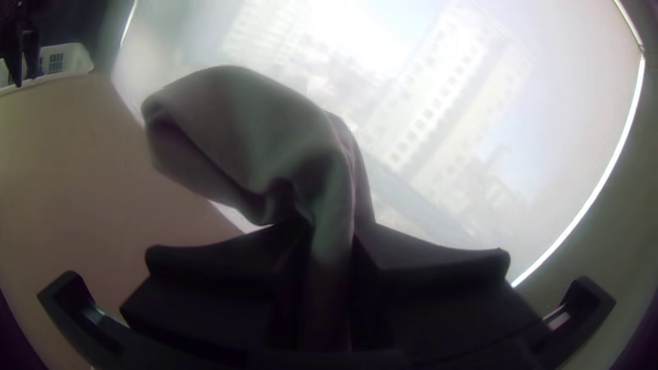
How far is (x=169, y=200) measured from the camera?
38.5 centimetres

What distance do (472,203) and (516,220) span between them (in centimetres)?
15.6

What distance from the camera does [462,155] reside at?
480 mm

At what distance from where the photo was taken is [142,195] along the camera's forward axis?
346 millimetres

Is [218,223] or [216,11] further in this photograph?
[216,11]

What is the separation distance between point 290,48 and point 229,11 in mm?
257

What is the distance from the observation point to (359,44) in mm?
489

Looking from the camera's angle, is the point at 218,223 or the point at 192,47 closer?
the point at 218,223

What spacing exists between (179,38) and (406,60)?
748 millimetres

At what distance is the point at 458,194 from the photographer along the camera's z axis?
50.4 centimetres

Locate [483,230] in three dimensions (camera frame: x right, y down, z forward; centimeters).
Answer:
(40.2, 19.2, 49.9)

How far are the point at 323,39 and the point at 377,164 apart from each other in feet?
1.063

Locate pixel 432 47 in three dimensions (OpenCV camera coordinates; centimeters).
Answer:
(22.5, -24.1, 44.3)

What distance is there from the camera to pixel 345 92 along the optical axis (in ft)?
1.729

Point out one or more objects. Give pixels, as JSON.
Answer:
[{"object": "t-shirt", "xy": [250, 134]}]

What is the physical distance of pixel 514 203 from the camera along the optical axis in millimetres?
457

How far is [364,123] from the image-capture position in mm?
531
